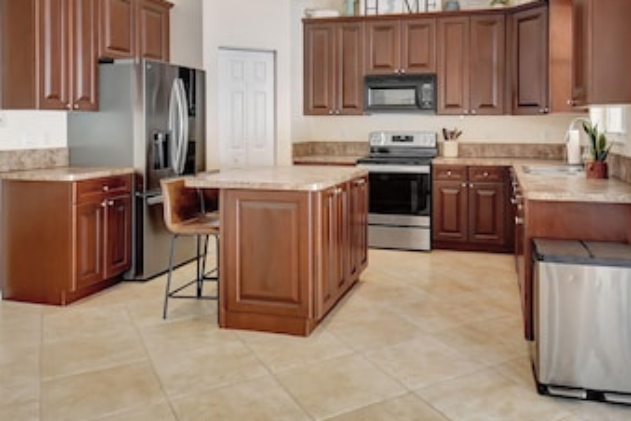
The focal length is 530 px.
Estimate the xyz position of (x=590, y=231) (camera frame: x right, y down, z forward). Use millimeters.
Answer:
(1456, 107, 2682)

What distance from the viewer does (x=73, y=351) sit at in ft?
10.7

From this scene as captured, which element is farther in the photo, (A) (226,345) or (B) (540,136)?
(B) (540,136)

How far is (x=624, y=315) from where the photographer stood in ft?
7.48

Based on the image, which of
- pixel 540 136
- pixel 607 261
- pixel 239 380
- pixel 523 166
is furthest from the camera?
pixel 540 136

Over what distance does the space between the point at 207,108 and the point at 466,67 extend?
2692mm

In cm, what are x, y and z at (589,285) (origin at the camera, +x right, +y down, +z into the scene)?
(123, 33, 231)

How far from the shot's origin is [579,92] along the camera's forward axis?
289cm

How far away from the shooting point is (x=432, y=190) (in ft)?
17.0

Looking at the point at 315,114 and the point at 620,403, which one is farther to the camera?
the point at 315,114

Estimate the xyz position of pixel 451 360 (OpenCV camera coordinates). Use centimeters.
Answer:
(74, 78, 289)

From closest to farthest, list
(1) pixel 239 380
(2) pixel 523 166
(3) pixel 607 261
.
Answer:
(3) pixel 607 261 < (1) pixel 239 380 < (2) pixel 523 166

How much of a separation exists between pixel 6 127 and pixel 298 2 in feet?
10.4

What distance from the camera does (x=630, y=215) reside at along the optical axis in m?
2.59

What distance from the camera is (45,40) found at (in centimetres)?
399

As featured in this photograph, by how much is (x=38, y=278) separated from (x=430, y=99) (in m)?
3.83

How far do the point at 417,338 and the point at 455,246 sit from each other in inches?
85.3

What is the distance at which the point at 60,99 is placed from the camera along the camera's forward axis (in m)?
4.17

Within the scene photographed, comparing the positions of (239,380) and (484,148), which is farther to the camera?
(484,148)

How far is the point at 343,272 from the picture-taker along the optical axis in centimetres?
376

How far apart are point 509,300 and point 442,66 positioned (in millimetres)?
2681

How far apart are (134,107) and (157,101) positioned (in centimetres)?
20

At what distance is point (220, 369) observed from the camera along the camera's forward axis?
2.91 m
